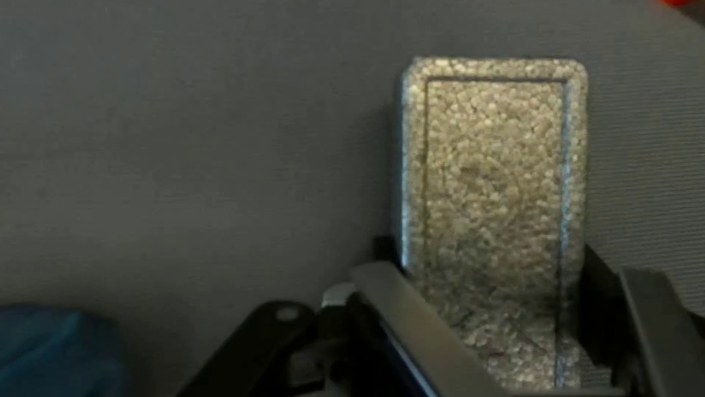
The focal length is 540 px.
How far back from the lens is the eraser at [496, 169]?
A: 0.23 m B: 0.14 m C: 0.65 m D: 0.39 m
B
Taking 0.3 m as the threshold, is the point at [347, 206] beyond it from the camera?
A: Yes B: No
B
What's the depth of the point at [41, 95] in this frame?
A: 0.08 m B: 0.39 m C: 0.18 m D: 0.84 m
C
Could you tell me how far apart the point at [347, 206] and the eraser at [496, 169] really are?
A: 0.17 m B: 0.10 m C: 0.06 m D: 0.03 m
C
